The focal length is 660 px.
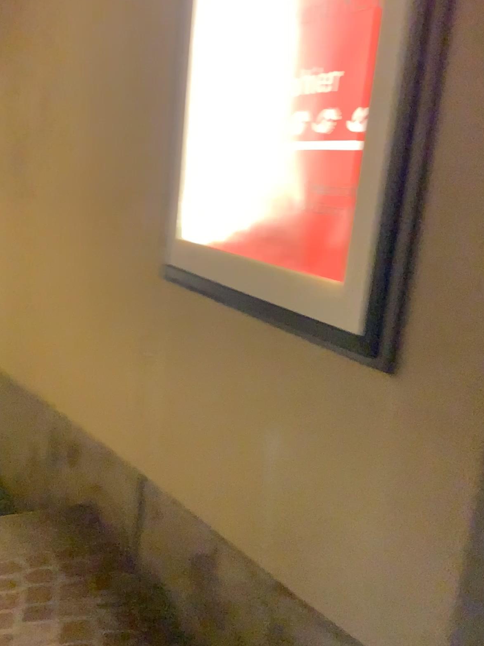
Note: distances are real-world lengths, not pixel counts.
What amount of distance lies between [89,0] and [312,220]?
5.45 feet

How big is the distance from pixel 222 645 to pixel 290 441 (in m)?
0.67

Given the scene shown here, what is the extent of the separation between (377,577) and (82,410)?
5.82 feet

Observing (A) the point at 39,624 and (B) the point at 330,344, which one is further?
(A) the point at 39,624

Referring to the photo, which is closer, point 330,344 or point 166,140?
point 330,344

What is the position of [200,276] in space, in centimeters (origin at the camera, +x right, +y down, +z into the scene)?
(-11, -12, 171)

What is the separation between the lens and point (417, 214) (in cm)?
110

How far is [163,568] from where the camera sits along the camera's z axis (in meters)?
2.04

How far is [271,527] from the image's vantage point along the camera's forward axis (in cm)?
151

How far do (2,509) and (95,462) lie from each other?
1.79m

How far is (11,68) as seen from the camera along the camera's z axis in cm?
374

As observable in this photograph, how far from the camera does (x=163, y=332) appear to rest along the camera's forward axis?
2016mm

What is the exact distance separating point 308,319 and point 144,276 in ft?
3.16

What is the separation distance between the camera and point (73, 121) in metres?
2.80

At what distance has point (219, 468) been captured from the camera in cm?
172

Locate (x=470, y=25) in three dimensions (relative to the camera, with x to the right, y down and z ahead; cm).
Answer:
(35, -45, 100)

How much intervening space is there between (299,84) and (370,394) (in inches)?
29.5

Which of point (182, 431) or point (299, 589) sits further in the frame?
point (182, 431)

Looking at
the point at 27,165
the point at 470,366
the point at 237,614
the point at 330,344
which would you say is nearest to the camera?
the point at 470,366

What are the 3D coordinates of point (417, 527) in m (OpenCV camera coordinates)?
(0.30, 0.35, 1.11)

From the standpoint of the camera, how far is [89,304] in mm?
2662

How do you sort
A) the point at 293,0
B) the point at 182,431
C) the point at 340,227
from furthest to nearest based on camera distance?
the point at 182,431
the point at 293,0
the point at 340,227

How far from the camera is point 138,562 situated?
7.43 ft
